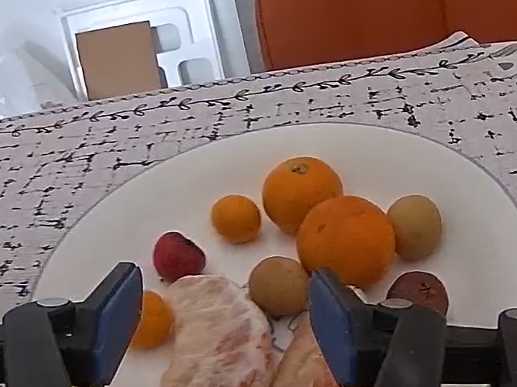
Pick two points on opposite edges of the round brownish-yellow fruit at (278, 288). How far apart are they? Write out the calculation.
Real size ≈ 2.5 cm
Edge pixels: (278, 256), (278, 316)
Size in the image = 316 - 256 = 60 px
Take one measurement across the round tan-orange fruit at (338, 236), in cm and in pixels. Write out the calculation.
Real size ≈ 4.1 cm
Edge pixels: (301, 225), (394, 254)
Size in the image = √((394 - 301)² + (254 - 225)²) = 97 px
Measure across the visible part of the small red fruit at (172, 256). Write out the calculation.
Real size ≈ 2.3 cm
Edge pixels: (153, 262), (200, 248)
Size in the image = √((200 - 153)² + (262 - 248)²) = 49 px
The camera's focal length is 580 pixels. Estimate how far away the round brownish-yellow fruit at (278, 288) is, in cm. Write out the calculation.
Depth = focal length · real size / size in the image = 580 · 2.5 / 60 = 24.2 cm
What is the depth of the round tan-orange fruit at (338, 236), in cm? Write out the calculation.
Depth = focal length · real size / size in the image = 580 · 4.1 / 97 = 24.5 cm
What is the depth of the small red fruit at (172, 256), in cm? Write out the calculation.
Depth = focal length · real size / size in the image = 580 · 2.3 / 49 = 27.2 cm
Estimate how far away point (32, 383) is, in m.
0.068
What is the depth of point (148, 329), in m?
0.231
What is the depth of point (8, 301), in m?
0.285
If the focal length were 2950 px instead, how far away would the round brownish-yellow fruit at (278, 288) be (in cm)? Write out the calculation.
Depth = focal length · real size / size in the image = 2950 · 2.5 / 60 = 122.9 cm
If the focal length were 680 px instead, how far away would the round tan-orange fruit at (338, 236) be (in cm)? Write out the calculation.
Depth = focal length · real size / size in the image = 680 · 4.1 / 97 = 28.7 cm
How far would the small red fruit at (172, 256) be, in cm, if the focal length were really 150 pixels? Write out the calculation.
Depth = focal length · real size / size in the image = 150 · 2.3 / 49 = 7.0 cm
